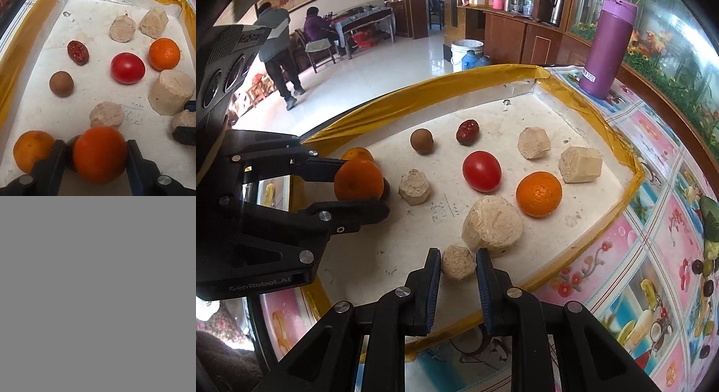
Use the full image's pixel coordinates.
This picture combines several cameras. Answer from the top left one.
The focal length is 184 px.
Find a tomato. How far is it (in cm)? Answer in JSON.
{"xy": [128, 67], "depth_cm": 16.0}
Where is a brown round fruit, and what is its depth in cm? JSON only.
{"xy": [61, 85], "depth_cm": 15.0}
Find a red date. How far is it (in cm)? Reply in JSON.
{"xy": [77, 53], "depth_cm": 17.8}
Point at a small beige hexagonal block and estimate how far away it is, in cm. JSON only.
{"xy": [185, 119], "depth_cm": 14.0}
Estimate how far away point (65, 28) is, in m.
0.214
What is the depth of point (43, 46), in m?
0.194
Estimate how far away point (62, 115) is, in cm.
15.5
